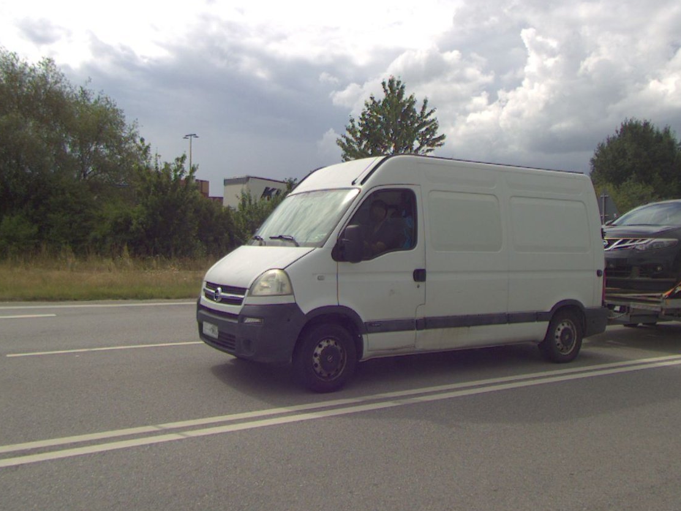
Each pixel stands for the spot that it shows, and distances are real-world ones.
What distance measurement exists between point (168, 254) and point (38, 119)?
835cm

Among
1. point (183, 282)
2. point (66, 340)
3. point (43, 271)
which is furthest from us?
point (43, 271)

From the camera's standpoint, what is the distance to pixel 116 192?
30558mm

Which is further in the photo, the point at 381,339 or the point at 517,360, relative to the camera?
the point at 517,360

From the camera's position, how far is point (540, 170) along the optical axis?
311 inches

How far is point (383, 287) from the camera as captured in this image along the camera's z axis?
634cm

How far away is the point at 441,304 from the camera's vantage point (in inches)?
268

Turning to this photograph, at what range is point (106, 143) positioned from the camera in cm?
3198

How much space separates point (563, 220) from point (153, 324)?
617 centimetres

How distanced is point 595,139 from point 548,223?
56.5 meters

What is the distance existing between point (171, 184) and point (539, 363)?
2203 centimetres

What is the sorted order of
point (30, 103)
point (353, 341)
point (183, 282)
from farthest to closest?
point (30, 103) → point (183, 282) → point (353, 341)

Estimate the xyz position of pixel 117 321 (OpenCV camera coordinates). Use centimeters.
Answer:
(-352, 102, 926)

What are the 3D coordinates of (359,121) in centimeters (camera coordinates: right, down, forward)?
(87, -635, 2987)

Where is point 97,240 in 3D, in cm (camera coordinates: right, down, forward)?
(-1091, -64, 2620)

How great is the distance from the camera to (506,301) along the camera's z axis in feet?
24.2

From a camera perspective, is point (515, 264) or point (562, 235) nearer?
point (515, 264)

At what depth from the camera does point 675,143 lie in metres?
57.5

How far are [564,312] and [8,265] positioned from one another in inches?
729

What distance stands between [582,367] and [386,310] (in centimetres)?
247

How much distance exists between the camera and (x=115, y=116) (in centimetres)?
3066

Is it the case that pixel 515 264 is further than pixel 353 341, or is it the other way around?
pixel 515 264

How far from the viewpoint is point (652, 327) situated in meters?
11.0
